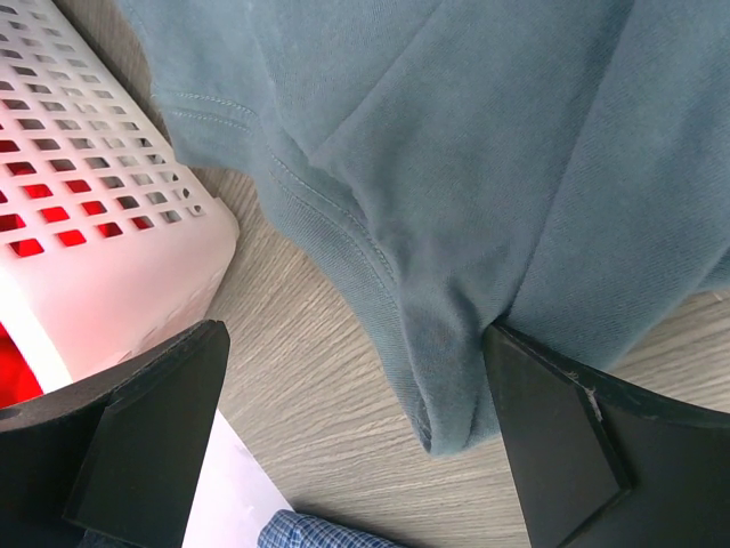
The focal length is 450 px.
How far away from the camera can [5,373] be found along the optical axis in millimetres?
207

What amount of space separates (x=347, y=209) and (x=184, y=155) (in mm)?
90

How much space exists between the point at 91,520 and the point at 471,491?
16.7 centimetres

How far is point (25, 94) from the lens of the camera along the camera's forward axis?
17.7 centimetres

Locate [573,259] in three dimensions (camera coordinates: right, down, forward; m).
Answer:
(0.055, -0.004, 0.118)

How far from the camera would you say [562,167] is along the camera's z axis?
0.375 feet

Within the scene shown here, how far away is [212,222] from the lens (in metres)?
0.207

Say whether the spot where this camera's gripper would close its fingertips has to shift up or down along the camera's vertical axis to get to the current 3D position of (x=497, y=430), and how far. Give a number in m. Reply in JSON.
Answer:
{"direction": "down", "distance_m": 0.038}

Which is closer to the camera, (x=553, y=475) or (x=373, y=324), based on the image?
(x=553, y=475)

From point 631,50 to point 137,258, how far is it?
165 mm

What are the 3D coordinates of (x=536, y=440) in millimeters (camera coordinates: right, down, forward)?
(41, 39, 107)

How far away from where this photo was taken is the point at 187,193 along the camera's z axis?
208 mm

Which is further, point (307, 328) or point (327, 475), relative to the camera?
point (327, 475)

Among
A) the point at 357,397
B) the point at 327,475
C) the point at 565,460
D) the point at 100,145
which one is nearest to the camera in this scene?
the point at 565,460

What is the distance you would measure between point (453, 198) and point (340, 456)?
0.612ft

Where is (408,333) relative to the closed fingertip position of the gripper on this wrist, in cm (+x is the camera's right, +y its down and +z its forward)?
(1.8, 0.2, 0.7)

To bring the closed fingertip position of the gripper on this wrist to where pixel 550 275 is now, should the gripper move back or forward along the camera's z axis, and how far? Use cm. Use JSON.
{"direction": "back", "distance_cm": 2.6}

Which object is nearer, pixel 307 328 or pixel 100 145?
pixel 100 145

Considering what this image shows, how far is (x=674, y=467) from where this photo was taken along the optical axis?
0.060 metres

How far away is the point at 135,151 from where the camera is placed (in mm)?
198

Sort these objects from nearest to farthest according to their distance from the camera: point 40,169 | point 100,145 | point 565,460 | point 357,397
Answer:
point 565,460 → point 40,169 → point 100,145 → point 357,397

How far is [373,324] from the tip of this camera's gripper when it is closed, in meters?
0.025

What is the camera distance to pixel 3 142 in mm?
157

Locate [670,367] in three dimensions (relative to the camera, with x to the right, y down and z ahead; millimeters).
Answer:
(85, 25, 123)

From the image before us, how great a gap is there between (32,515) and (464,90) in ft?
0.410

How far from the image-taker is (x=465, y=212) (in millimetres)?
133
